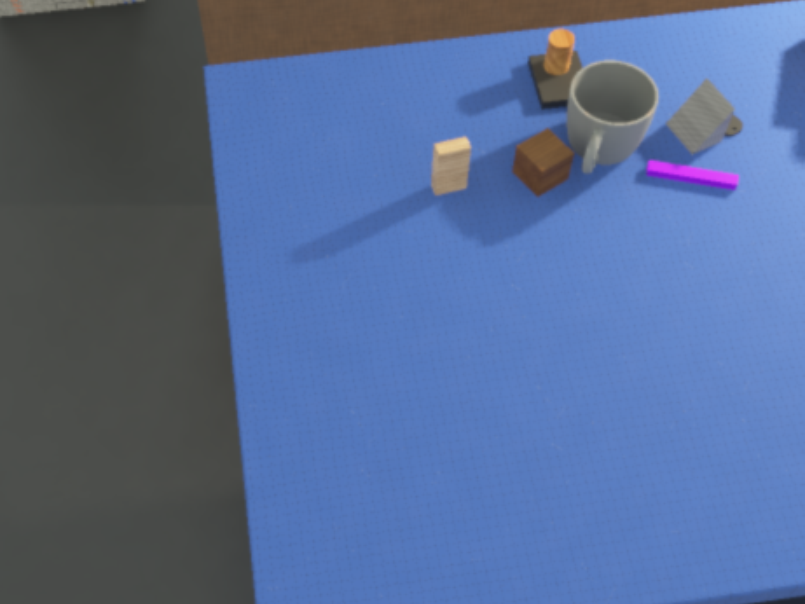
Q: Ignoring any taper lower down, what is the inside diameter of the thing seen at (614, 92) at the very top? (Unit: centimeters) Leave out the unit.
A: 8
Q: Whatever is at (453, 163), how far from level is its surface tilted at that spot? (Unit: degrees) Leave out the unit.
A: 90
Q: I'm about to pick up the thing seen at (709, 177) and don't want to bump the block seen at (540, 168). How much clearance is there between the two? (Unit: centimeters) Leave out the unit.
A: 8
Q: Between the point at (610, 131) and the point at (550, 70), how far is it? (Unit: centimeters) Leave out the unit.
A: 13
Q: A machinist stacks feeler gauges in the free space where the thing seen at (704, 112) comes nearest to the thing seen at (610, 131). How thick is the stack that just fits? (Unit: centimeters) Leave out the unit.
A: 3
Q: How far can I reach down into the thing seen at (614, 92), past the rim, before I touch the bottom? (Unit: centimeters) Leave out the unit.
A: 6
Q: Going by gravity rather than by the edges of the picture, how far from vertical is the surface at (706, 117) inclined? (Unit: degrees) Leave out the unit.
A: 36
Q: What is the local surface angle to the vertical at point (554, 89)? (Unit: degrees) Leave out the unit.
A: 90
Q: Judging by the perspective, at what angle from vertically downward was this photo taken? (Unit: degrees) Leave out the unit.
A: 32
